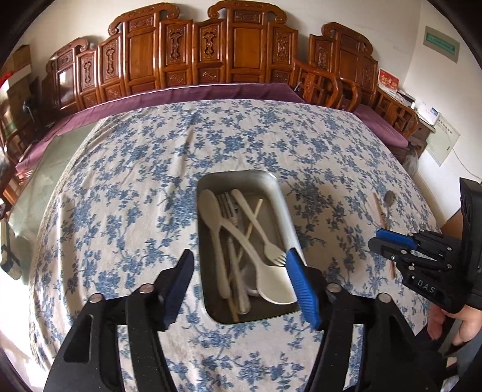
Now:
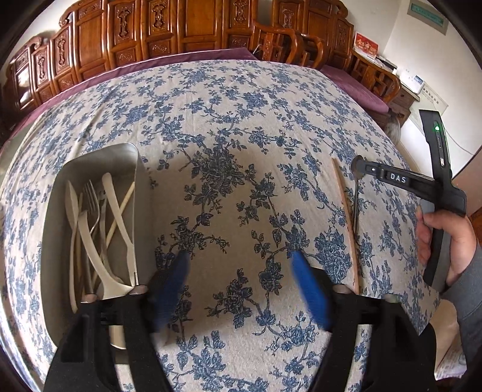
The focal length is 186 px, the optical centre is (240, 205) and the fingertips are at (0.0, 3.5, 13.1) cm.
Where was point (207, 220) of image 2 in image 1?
[312, 228]
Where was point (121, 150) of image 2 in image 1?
[256, 175]
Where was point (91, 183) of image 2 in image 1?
[227, 195]
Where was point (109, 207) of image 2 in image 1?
[245, 215]
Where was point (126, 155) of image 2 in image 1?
[260, 179]
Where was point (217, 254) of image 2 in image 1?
[321, 248]
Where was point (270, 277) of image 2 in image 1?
[349, 262]
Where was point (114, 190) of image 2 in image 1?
[246, 202]
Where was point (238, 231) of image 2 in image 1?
[329, 235]
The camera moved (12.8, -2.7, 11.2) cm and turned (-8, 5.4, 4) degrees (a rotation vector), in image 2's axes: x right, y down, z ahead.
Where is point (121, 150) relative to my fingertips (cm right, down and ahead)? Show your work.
In image 1: (256, 175)
Lens distortion: too large to triangulate
Depth ≈ 16.9 cm
Right of the camera ≈ -13.3 cm
Down from the camera ≈ -6.2 cm
Offset = (right, down, depth) − fingertips = (-13.3, -6.2, 16.9) − (0.0, 3.5, 13.1) = (-13.3, -9.7, 3.8) cm
Between the fingers? no
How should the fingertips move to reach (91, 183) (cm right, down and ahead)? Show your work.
In image 1: (227, 195)
Lens distortion: too large to triangulate
Depth ≈ 16.8 cm
Right of the camera ≈ -17.9 cm
Down from the camera ≈ -2.6 cm
Offset = (right, down, depth) − fingertips = (-17.9, -2.6, 16.8) − (0.0, 3.5, 13.1) = (-17.9, -6.1, 3.7) cm
Between the fingers? no
